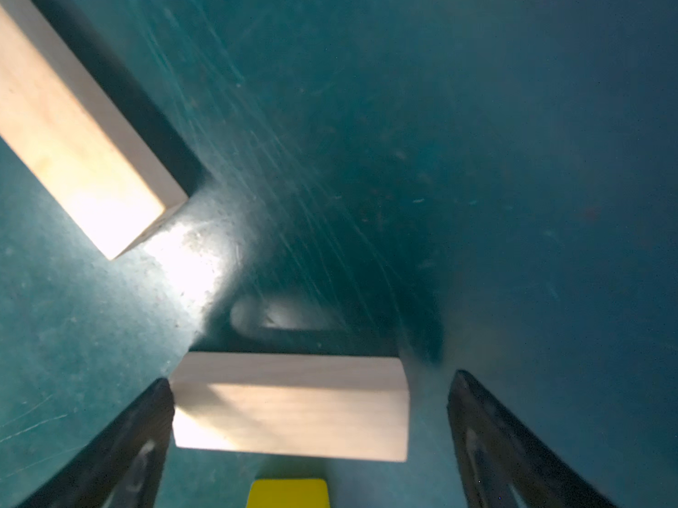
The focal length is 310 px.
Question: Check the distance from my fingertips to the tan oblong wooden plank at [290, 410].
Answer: approximately 0.5 centimeters

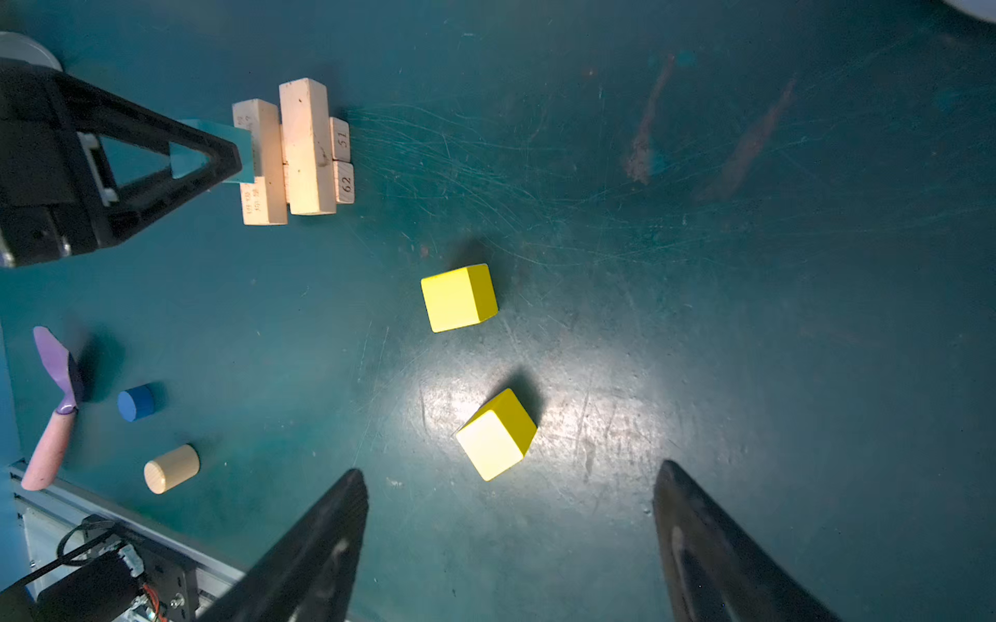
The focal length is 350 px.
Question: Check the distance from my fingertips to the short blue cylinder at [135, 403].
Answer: approximately 44.2 centimeters

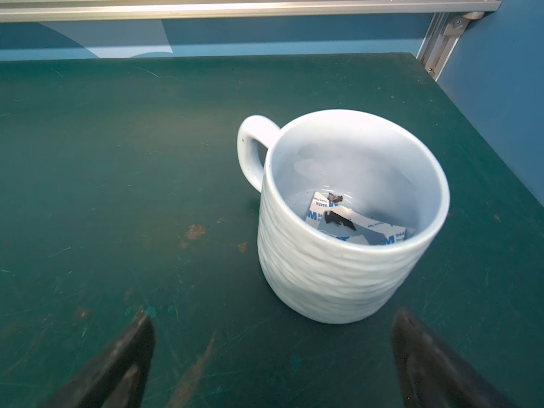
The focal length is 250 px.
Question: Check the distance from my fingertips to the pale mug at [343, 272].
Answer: approximately 4.1 centimeters

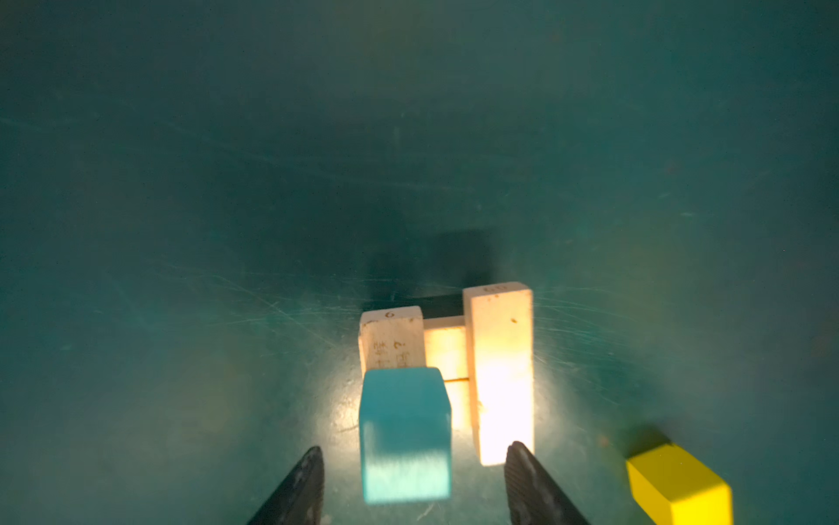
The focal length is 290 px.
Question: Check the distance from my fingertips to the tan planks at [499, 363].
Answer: approximately 4.9 centimeters

